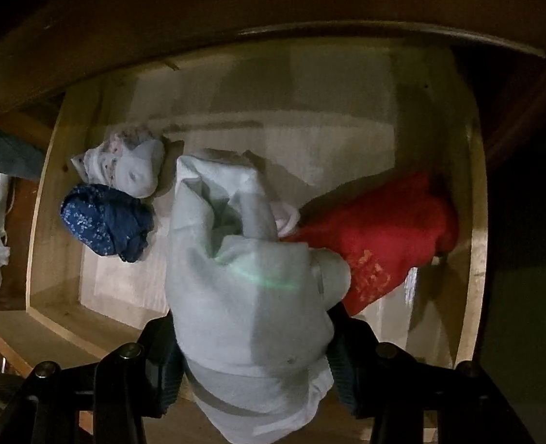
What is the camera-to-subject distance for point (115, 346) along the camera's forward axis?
19.3 cm

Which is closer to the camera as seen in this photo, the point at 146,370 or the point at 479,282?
the point at 146,370

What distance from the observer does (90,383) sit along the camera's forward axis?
0.210 ft

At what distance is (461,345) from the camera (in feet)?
0.395

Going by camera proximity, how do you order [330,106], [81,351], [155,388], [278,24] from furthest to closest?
[330,106] → [81,351] → [278,24] → [155,388]

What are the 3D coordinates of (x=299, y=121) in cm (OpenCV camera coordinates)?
(2.3, -8.2, 23.5)

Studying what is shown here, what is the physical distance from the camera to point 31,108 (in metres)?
0.208

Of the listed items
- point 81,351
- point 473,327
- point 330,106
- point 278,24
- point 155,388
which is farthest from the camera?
point 330,106

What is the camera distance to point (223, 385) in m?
0.080

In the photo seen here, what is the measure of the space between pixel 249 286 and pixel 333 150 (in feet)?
0.577

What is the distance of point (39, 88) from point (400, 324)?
0.950ft

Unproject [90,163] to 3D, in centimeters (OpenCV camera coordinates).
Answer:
(-17.6, -5.6, 24.6)

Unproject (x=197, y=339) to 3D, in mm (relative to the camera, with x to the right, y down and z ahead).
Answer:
(-20, 32, 74)

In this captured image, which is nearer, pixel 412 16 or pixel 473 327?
pixel 412 16

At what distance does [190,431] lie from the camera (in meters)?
0.119

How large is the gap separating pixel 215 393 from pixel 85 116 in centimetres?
31.3

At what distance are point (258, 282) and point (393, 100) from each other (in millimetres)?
209

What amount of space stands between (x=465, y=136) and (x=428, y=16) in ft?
0.296

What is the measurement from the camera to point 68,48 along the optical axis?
0.095 metres

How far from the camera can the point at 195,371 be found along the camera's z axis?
0.081 metres

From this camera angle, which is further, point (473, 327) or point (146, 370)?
point (473, 327)

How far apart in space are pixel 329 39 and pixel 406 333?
0.820ft

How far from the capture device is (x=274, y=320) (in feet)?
0.243
